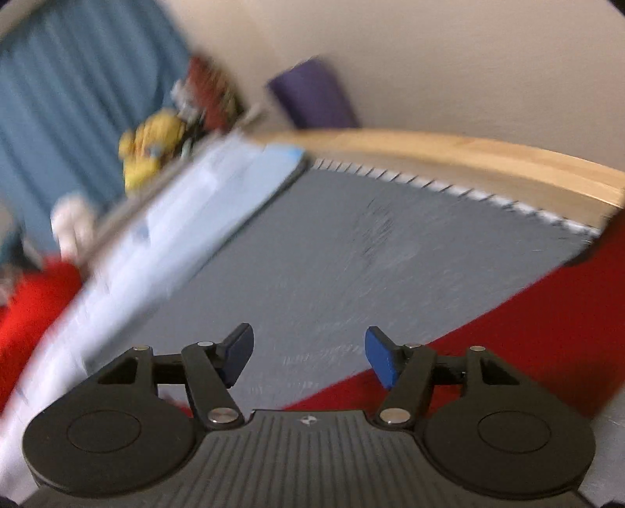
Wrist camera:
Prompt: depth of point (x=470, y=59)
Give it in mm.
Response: 504 millimeters from the camera.

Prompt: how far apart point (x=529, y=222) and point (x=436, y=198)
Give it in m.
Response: ~0.141 meters

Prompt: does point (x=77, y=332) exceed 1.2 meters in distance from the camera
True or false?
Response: false

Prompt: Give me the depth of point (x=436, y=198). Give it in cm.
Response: I'd estimate 37.8 centimeters.

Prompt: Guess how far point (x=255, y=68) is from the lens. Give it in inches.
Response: I'd say 42.2 inches.

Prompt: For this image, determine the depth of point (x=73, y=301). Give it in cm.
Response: Point (x=73, y=301) sits about 73.5 centimeters away.

